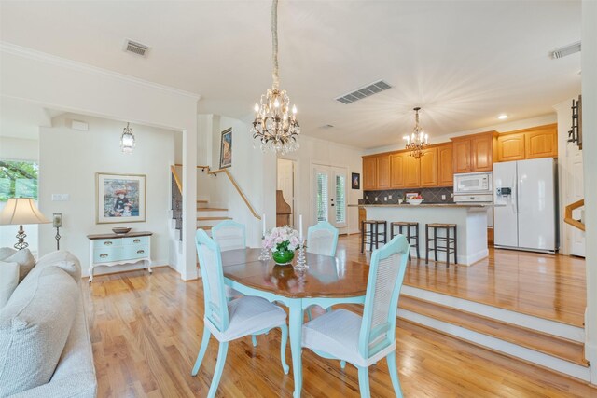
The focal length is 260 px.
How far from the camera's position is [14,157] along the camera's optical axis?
529 cm

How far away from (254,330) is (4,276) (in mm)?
1424

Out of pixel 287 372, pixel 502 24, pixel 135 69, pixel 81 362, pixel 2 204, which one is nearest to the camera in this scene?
pixel 81 362

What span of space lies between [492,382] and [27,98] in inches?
203

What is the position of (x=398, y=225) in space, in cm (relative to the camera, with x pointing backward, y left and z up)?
(-459, -174, -45)

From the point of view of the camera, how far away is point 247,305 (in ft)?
6.45

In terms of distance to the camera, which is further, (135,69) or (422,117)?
(422,117)

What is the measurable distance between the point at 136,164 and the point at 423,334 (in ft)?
17.1

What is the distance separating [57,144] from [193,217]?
2.47 metres

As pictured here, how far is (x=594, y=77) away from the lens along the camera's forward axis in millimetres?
1820

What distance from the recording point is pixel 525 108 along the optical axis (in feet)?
16.0

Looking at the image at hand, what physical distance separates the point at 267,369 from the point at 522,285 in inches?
118

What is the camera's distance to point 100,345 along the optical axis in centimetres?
230

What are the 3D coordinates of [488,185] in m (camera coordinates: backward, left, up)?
(-5.69, -4.08, 0.30)

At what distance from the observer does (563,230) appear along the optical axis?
480 cm

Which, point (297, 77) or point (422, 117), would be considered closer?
point (297, 77)

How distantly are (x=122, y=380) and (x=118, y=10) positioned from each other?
9.92 ft

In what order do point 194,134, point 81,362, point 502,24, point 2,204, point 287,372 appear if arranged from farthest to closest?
point 2,204, point 194,134, point 502,24, point 287,372, point 81,362

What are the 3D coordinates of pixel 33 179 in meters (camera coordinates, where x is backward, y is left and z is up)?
(-5.55, 5.56, 0.41)

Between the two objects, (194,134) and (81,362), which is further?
(194,134)

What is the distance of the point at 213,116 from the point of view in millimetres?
7297

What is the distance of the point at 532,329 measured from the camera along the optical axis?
2.29 m

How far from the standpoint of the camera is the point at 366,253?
16.2 feet
